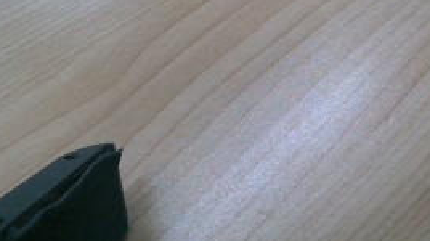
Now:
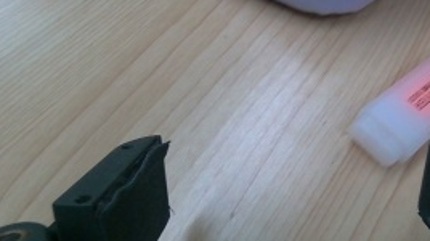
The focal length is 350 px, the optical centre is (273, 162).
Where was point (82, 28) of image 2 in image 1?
out of view
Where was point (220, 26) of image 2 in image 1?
out of view
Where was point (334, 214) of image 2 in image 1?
out of view
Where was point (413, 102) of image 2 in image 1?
out of view
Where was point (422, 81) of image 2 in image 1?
out of view
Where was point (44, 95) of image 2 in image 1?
out of view
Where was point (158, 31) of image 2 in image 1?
out of view
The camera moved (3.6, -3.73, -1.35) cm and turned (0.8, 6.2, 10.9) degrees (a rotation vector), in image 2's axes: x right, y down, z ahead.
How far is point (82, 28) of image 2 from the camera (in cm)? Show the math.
Same point in image 1: out of view, so can't triangulate
Depth by eye: about 16.0 cm
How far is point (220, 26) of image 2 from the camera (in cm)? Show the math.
Same point in image 1: out of view, so can't triangulate
Depth by eye: about 16.3 cm
